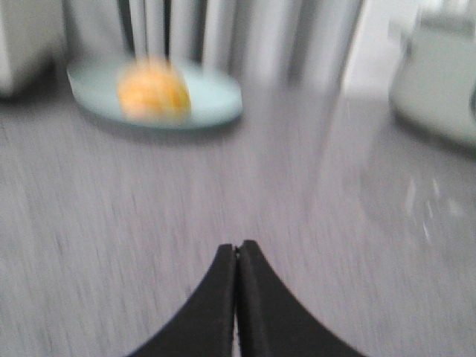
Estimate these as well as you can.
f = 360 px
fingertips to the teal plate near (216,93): 16.6 inches
